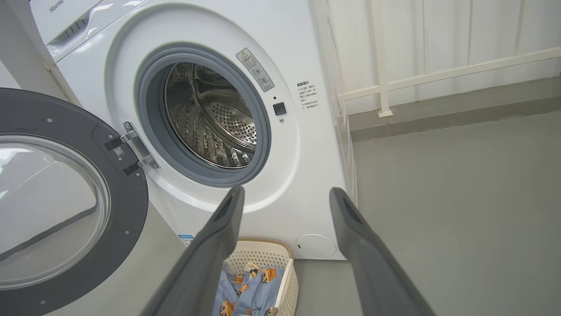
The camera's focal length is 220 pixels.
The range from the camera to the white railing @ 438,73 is 39.0 in.
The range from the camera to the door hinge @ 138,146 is 21.3 in.
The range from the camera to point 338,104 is 18.3 in.
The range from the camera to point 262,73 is 14.9 in.
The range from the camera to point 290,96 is 15.1 in.
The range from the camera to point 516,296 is 15.4 in.
